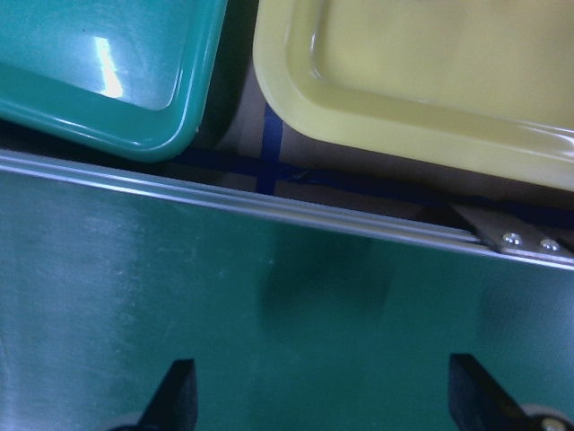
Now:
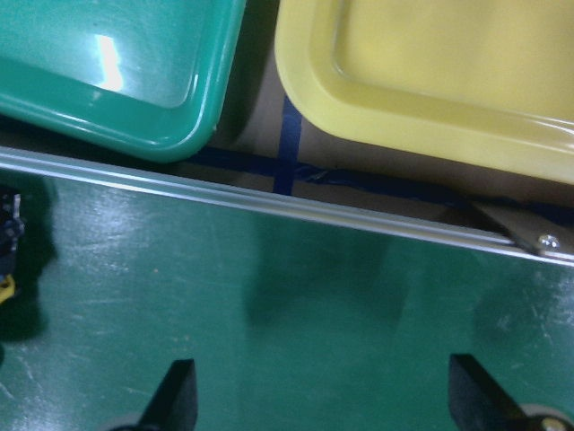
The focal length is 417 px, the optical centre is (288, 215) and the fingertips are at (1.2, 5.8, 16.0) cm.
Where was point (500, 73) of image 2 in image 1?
[473, 77]
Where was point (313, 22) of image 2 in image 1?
[289, 30]
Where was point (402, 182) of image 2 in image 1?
[380, 182]
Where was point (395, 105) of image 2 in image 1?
[371, 109]
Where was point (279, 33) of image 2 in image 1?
[257, 39]
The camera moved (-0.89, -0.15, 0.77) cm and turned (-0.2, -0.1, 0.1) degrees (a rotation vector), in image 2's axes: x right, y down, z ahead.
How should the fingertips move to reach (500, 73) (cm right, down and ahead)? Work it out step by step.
Match in image 1: (473, 77)
Lens distortion: small
Corrected for the turn = (473, 77) rotated by (0.2, 0.1, -0.1) degrees = (474, 75)
Parallax in x = 474 - 500 = -26 px
Pixels from centre = 474 - 288 = 186 px
Depth = (focal length × move right - pixels from centre × move ahead) / parallax = (417 × (-0.89) - 186 × 0.77) / (-26) = (-371.13 - 143.22) / (-26) = -514.35 / (-26) = 19.8 cm
Right of the camera = (x - centre x) × depth / focal length = (500 - 288) × 19.8 / 417 = 10.1 cm
Down from the camera = (y - centre y) × depth / focal length = (73 - 215) × 19.8 / 417 = -6.7 cm
From the fingertips = (right, down, depth) - fingertips = (10.1, -6.7, 19.8) - (1.2, 5.8, 16.0) = (8.9, -12.5, 3.8) cm
Between the fingers? no
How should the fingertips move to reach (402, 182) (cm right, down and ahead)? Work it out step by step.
Match in image 1: (380, 182)
Lens distortion: small
Corrected for the turn = (380, 182) rotated by (0.2, 0.1, -0.1) degrees = (381, 180)
Parallax in x = 381 - 402 = -21 px
Pixels from centre = 381 - 288 = 93 px
Depth = (focal length × move right - pixels from centre × move ahead) / parallax = (417 × (-0.89) - 93 × 0.77) / (-21) = (-371.13 - 71.61) / (-21) = -442.74 / (-21) = 21.1 cm
Right of the camera = (x - centre x) × depth / focal length = (402 - 288) × 21.1 / 417 = 5.8 cm
Down from the camera = (y - centre y) × depth / focal length = (182 - 215) × 21.1 / 417 = -1.7 cm
From the fingertips = (right, down, depth) - fingertips = (5.8, -1.7, 21.1) - (1.2, 5.8, 16.0) = (4.6, -7.5, 5.1) cm
Between the fingers? no
